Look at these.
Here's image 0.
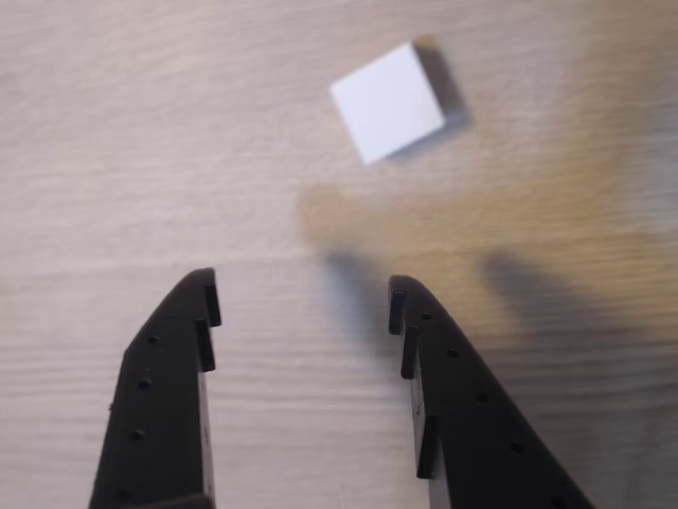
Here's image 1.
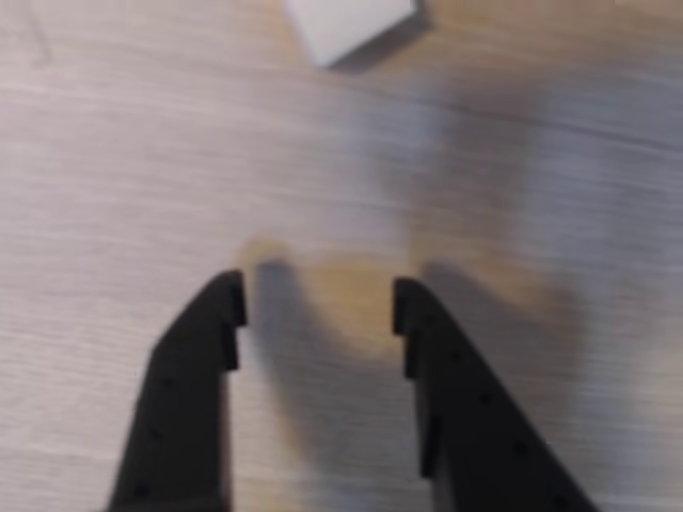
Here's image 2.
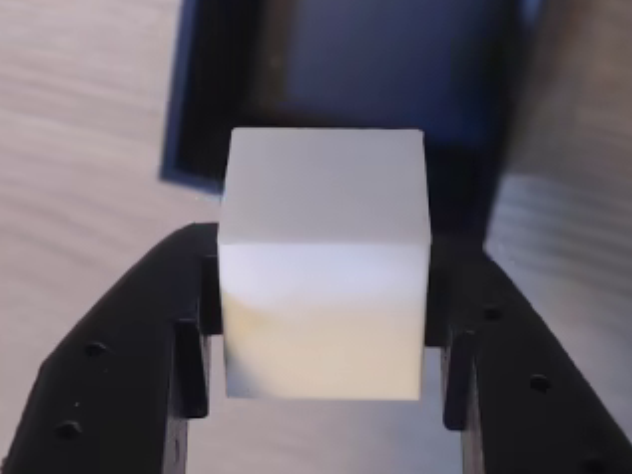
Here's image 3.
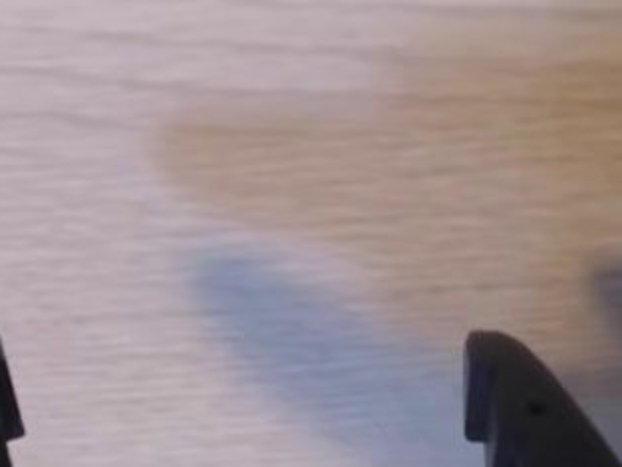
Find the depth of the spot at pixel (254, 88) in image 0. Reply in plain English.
The spot at pixel (254, 88) in image 0 sits about 18.2 cm away.
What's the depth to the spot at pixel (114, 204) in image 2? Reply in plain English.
It's 20.1 cm away.
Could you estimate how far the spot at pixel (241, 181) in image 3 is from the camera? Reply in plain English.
I'd estimate 15.9 cm.
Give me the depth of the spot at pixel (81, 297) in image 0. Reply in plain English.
19.1 cm.
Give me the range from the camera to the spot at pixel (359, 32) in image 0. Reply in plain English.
It's 17.7 cm away.
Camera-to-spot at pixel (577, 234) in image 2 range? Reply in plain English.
Around 20.4 cm.
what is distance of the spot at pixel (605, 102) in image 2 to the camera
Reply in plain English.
19.2 cm, roughly.
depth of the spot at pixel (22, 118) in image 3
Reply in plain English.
I'd say 16.5 cm.
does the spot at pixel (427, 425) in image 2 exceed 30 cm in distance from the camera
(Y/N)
N
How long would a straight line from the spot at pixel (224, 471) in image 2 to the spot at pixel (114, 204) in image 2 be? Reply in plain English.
Around 9.8 cm, point to point.
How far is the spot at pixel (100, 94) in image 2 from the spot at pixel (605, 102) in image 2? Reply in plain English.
Best guess: 14.2 cm.
